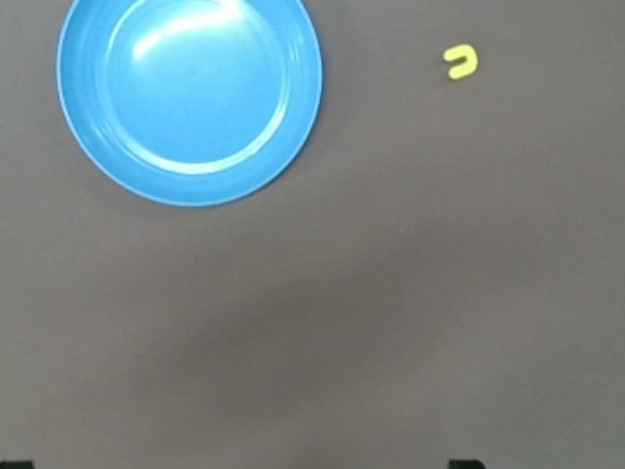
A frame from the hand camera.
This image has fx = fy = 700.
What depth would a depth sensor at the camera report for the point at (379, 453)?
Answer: 24.7 inches
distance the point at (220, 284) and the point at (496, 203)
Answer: 9.4 inches
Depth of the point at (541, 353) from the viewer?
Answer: 24.3 inches
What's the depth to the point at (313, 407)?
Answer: 24.1 inches
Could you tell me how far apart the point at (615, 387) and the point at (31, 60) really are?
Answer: 22.3 inches
